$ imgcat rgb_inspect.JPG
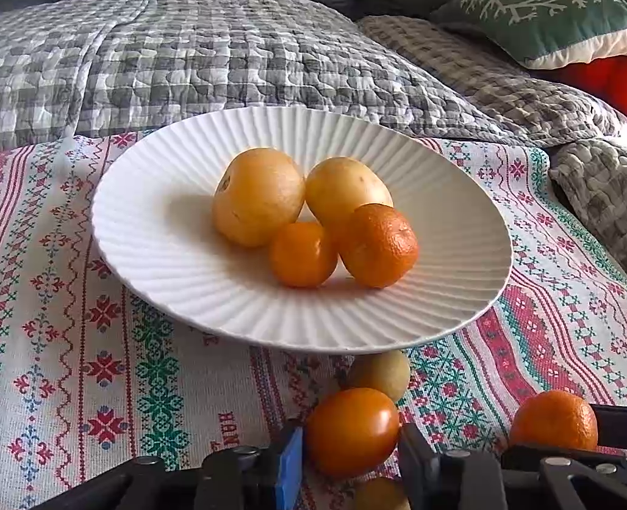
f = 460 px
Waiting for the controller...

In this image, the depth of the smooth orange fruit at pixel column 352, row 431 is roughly 14.6 cm.
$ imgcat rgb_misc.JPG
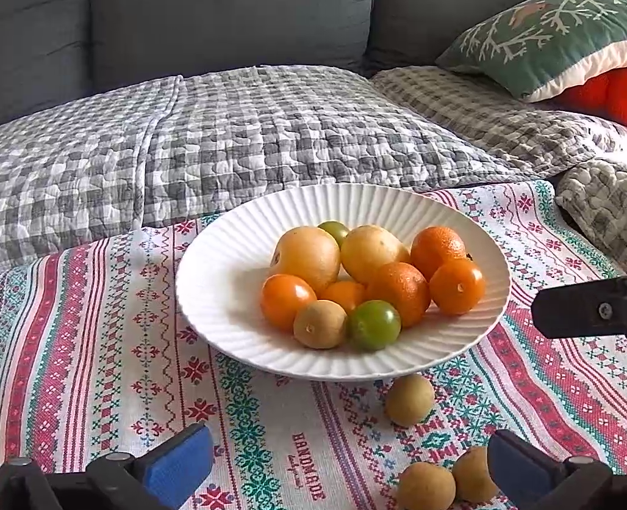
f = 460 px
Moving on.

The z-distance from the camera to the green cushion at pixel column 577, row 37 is 46.7 cm.
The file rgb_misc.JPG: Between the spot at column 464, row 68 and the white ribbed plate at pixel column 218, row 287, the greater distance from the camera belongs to the spot at column 464, row 68.
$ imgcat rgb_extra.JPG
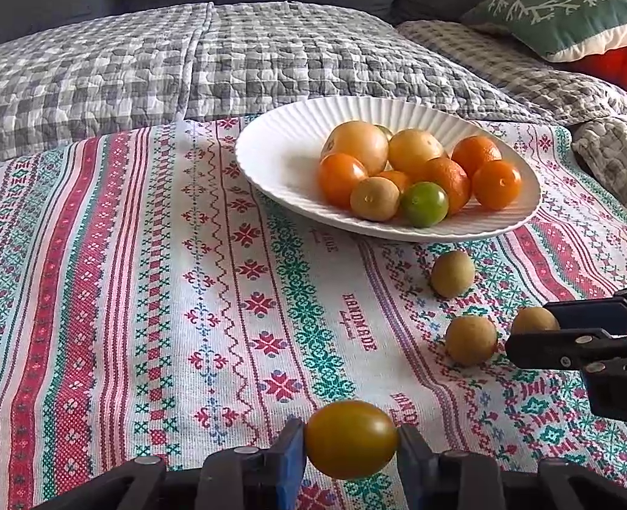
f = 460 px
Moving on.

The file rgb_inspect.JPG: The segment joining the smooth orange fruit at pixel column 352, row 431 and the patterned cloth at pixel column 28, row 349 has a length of 14.2 cm.
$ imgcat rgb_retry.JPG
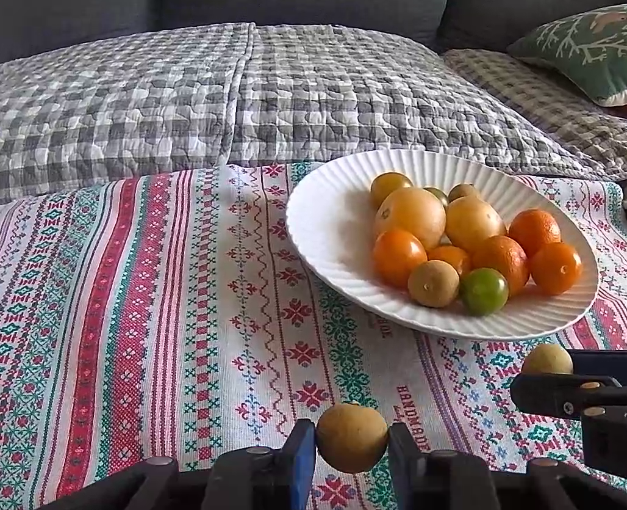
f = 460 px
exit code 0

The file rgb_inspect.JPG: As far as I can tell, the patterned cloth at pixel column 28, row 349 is 16.8 cm from the camera.
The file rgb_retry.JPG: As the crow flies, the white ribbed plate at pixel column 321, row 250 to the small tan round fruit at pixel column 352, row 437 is 14.4 cm.
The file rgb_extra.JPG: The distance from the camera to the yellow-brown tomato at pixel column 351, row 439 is 13.2 cm.
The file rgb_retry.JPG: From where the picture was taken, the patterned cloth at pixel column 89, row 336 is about 24.1 cm away.
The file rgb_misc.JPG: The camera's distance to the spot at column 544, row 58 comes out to 49.1 cm.
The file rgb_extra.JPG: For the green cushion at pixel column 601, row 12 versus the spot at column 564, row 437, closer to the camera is the spot at column 564, row 437.
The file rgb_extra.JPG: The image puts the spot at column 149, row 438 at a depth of 16.5 cm.
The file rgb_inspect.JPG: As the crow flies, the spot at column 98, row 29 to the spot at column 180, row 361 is 34.0 cm.
